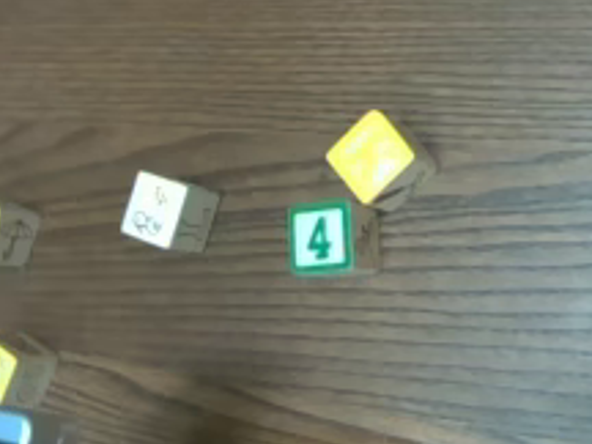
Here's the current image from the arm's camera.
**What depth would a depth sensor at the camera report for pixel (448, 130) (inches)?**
15.2 inches

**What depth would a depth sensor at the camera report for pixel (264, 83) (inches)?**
17.1 inches

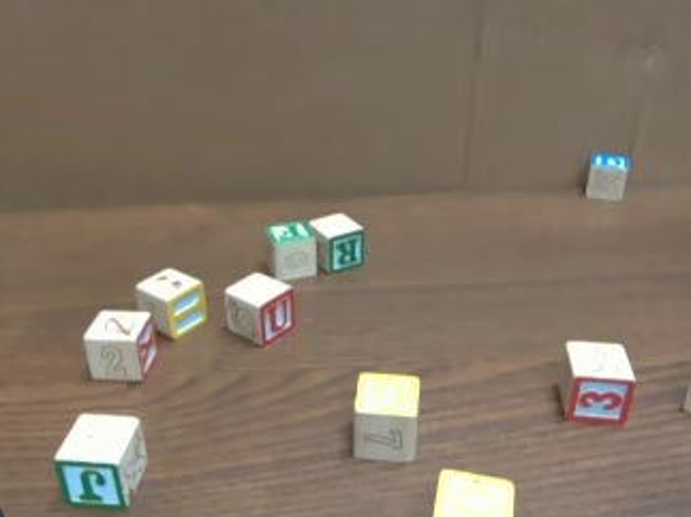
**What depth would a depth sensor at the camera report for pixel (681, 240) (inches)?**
21.6 inches

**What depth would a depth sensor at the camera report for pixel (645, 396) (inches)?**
14.9 inches

